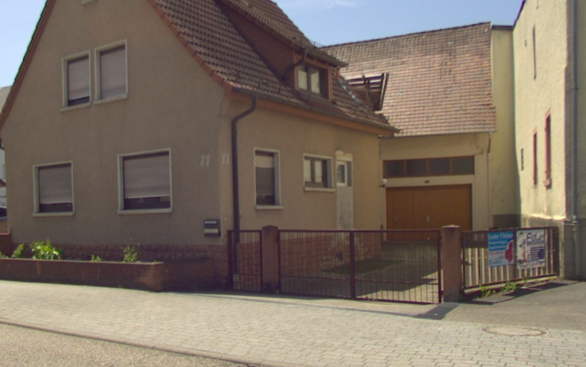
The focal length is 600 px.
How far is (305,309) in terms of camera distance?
9.41 meters

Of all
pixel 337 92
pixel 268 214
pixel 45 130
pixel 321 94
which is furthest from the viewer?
pixel 337 92

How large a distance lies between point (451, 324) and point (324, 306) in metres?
2.12

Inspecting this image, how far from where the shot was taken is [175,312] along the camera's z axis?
9.29 m

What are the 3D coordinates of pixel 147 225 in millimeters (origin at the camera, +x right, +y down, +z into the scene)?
(-3483, 958, 13898)

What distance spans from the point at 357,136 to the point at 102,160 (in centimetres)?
819

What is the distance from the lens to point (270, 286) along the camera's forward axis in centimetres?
1224

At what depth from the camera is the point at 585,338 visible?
291 inches

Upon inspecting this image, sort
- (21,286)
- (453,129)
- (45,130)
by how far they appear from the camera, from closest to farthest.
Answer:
(21,286) < (45,130) < (453,129)

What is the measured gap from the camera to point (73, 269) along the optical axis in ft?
40.1

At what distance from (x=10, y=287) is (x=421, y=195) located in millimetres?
19324

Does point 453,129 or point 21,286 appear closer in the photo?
point 21,286

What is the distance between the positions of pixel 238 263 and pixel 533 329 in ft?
21.7

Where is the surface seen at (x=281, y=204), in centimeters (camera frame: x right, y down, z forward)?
(-33, 50, 1509)

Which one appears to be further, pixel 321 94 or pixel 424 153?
pixel 424 153

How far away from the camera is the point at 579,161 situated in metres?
12.7

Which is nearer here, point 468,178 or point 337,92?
point 337,92

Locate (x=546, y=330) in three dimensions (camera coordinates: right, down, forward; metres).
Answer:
(3.02, 1.75, 7.83)

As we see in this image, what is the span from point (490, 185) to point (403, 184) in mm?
3397

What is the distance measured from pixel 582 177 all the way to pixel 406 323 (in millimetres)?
6250

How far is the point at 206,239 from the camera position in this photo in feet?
42.8

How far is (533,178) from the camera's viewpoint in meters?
20.8

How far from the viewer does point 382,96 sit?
24.1 meters
